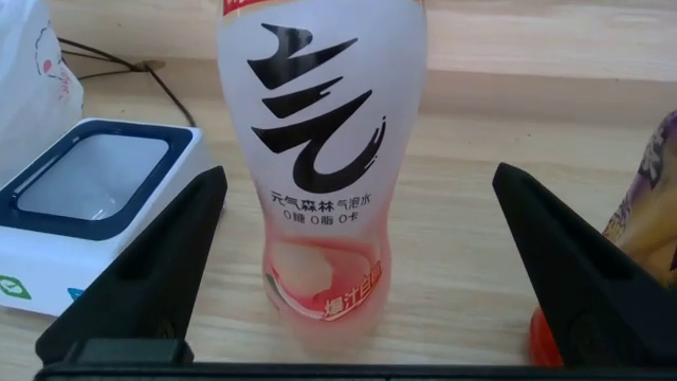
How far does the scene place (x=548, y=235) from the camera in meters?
0.090

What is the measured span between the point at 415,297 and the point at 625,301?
14.7 cm

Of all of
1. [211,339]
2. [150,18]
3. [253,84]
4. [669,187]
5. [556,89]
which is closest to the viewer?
[253,84]

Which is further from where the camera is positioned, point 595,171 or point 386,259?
point 595,171

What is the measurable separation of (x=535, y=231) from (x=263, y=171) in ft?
0.267

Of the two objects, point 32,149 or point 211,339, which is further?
point 32,149

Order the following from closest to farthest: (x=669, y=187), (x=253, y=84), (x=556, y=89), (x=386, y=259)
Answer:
(x=253, y=84) < (x=669, y=187) < (x=386, y=259) < (x=556, y=89)

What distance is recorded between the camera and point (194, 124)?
379 mm

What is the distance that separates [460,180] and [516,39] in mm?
252

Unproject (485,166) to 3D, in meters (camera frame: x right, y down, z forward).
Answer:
(0.132, -0.022, 0.306)

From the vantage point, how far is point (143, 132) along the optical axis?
23.2 cm

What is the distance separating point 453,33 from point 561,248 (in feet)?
1.366

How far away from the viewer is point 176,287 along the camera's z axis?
84 mm

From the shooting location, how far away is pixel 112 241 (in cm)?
17.0

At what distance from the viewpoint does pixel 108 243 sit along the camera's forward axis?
16.9cm

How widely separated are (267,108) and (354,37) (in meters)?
0.029

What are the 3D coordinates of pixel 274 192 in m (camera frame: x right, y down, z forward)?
(-0.020, 0.000, 0.116)

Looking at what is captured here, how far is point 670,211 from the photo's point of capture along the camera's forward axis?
0.109 metres

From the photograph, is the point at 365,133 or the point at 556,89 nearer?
the point at 365,133

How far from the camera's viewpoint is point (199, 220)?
9.8cm

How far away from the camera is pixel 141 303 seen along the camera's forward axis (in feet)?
0.233

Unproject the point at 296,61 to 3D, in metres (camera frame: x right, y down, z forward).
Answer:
(-0.009, -0.031, 0.083)
